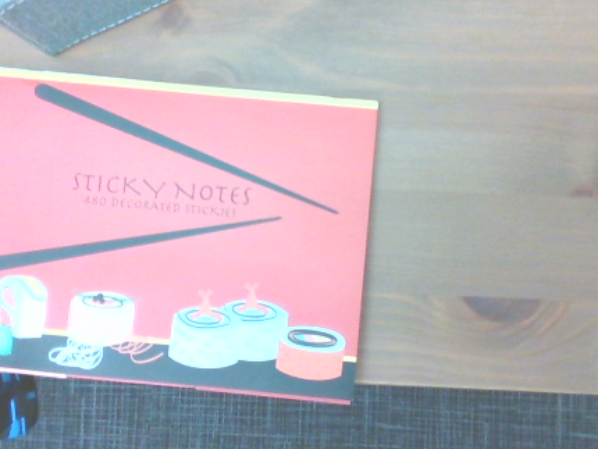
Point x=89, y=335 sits 0.35 meters from the camera.
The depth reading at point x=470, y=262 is 0.36 meters.
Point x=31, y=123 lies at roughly 0.36 meters from the camera.
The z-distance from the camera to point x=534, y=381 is 0.36 meters.
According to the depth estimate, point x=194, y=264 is 0.35 meters from the camera.
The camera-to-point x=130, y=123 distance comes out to 0.36 meters.
